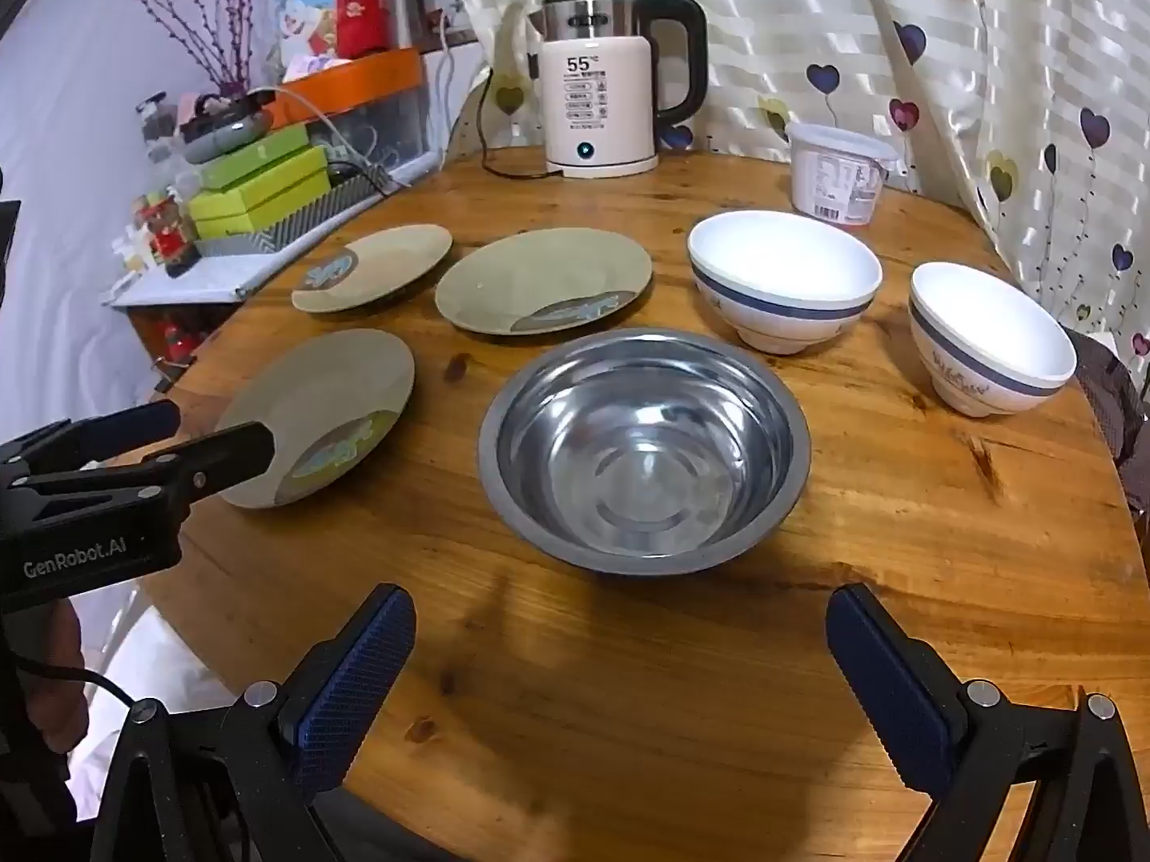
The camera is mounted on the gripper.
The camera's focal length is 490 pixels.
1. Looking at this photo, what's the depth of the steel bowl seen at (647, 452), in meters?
About 0.229 meters from the camera.
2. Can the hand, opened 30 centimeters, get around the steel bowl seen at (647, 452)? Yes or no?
Yes
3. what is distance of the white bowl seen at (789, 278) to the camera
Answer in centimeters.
About 28.3 centimeters.
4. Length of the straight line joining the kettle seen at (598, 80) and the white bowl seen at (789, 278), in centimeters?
About 36.5 centimeters apart.
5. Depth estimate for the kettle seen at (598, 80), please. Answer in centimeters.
I'd say 44.0 centimeters.
